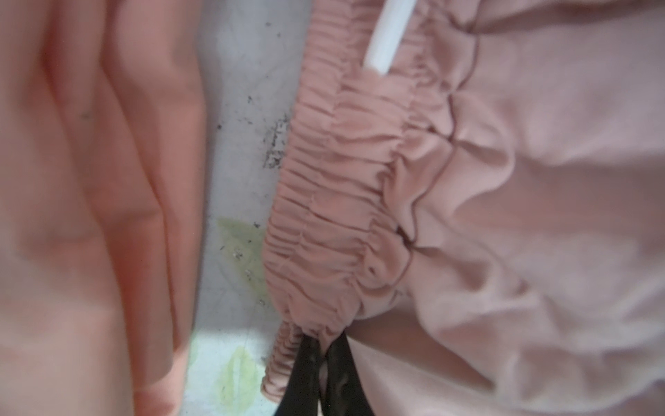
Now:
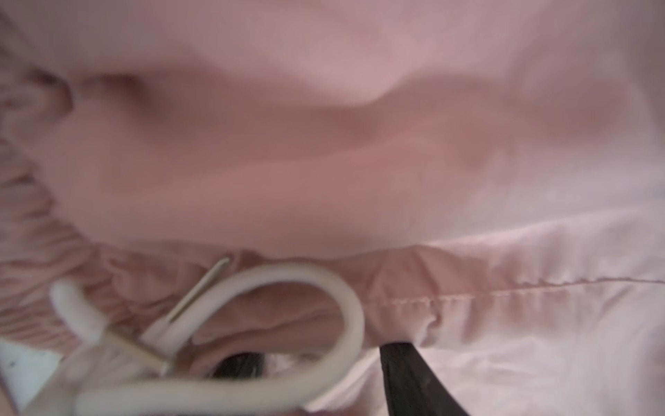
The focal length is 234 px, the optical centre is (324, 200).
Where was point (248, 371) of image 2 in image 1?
on the gripper
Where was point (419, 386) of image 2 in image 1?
on the gripper
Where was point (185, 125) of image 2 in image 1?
out of view
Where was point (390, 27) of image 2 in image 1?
out of view
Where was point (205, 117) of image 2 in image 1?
out of view
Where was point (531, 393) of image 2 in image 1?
out of view
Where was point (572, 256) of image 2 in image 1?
out of view
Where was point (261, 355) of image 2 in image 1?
on the gripper
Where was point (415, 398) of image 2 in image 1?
on the gripper
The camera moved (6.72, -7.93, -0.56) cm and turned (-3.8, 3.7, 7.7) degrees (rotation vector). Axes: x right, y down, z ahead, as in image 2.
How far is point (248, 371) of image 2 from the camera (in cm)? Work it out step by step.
Same point in image 1: it moves with the camera, so can't triangulate
Depth: about 6.8 cm
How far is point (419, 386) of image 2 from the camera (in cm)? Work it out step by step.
Same point in image 1: it moves with the camera, so can't triangulate
Depth: about 6.4 cm
